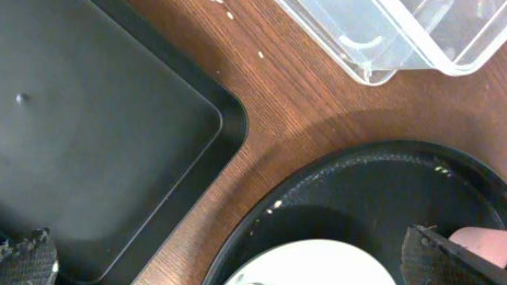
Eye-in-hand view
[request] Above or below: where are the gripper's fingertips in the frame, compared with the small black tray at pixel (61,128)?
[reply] Below.
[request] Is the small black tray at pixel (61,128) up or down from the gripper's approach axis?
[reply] Down.
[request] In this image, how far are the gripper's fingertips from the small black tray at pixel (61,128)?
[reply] 20.1 centimetres.
